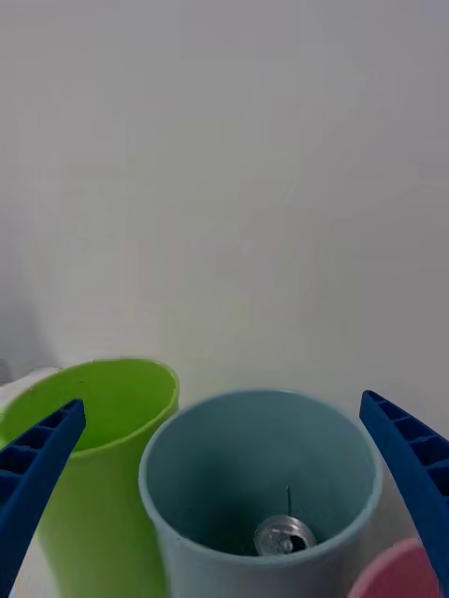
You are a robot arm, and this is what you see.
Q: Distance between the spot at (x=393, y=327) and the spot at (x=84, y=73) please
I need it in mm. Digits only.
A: 490
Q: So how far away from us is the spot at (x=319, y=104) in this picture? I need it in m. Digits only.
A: 0.317
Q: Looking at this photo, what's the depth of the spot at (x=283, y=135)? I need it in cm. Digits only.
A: 34.6
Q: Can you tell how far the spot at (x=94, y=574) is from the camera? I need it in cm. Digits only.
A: 32.7
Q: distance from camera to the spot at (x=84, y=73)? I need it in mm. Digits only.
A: 479
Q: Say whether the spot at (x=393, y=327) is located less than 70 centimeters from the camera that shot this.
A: yes
